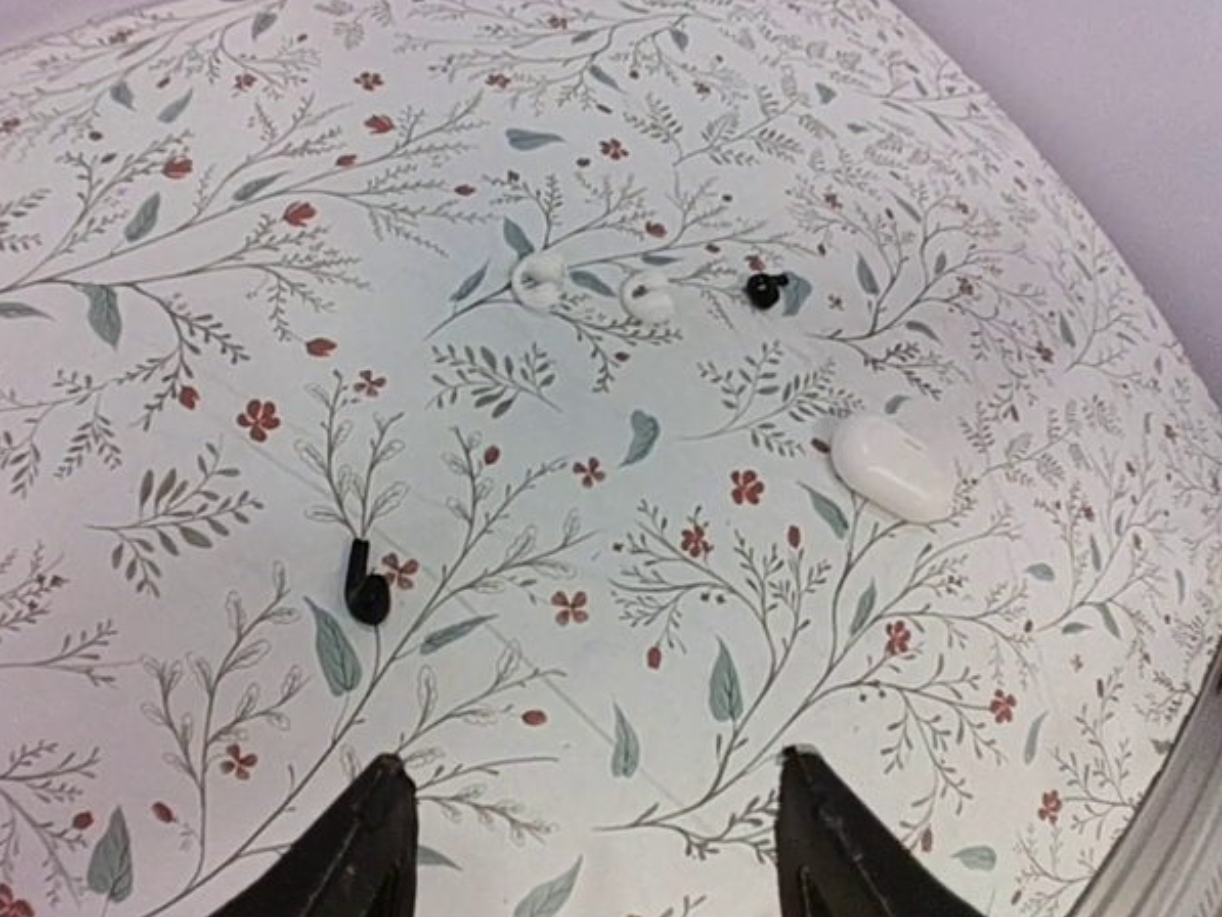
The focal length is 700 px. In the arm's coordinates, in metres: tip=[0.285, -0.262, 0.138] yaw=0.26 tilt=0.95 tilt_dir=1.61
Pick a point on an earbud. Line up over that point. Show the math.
Earbud: pixel (367, 592)
Spot straight below the gripper: (475, 772)
Gap right in the image ≈ -0.040 m
Gap up in the image ≈ 0.056 m
Image right, in the arm's axes = (cos(yaw), sin(yaw)) = (cos(0.26), sin(0.26)) = (0.966, 0.257)
Image up, in the arm's axes = (-sin(yaw), cos(yaw)) = (-0.257, 0.966)
Move = gap right × image right + gap up × image up = -0.040 × (0.966, 0.257) + 0.056 × (-0.257, 0.966) = (-0.053, 0.044) m
Goal = tip + move = (0.285, -0.262) + (-0.053, 0.044) = (0.232, -0.218) m
Distance to move = √((-0.053)² + 0.044²) = 0.069 m
Lined up before moving (within 0.02 m)? 0.069 ≥ 0.02, so no
